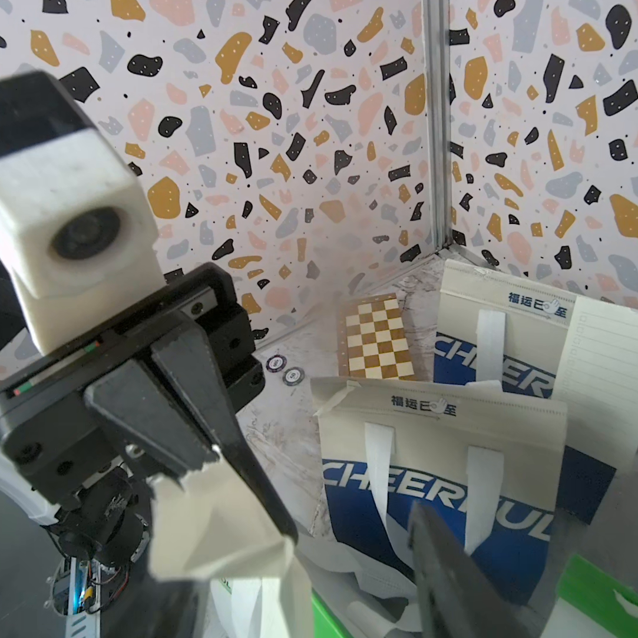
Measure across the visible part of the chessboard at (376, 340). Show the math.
Actual span ≈ 11.8 cm
Endpoints: (338, 347), (405, 336)
Span in pixels = √((405 − 338)² + (347 − 336)²) = 68 px
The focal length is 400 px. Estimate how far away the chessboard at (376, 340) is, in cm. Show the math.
Distance from the camera = focal length × actual span ÷ span in pixels = 400 × 11.8 ÷ 68 = 69.4 cm
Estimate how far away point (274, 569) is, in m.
0.109
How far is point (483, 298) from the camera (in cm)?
40.5
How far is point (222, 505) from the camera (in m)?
0.115
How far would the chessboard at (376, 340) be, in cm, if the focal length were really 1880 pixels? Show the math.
Distance from the camera = focal length × actual span ÷ span in pixels = 1880 × 11.8 ÷ 68 = 326.2 cm
